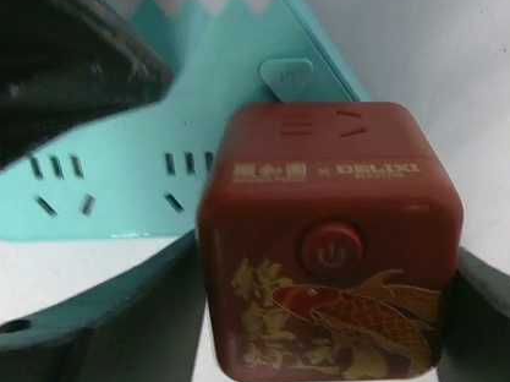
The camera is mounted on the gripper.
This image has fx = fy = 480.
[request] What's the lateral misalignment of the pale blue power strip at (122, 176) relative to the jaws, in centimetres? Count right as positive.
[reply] -6
